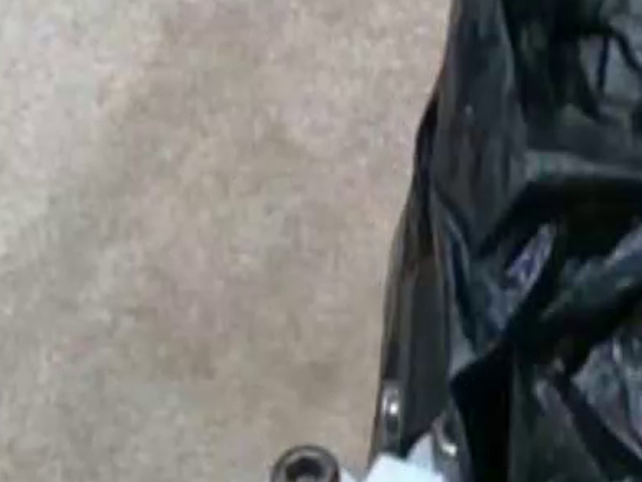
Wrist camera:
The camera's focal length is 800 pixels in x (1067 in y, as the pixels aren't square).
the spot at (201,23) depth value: 52.2 cm
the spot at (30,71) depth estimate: 50.5 cm
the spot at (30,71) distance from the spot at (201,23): 10.1 cm
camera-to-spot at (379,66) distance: 51.0 cm
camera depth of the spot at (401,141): 48.7 cm
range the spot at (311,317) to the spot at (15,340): 14.7 cm
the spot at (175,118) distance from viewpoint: 49.0 cm
